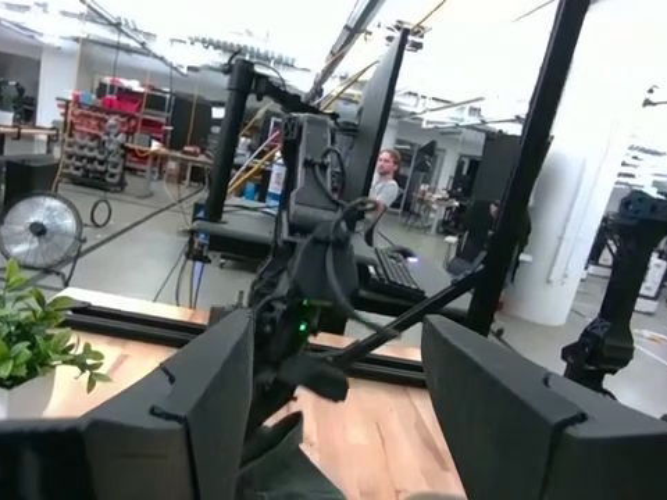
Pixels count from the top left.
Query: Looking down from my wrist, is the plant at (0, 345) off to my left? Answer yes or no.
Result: yes
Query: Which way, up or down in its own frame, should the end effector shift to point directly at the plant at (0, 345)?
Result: You'd move down.
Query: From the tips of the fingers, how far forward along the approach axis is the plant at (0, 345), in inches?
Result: I'd say 11.0 inches.
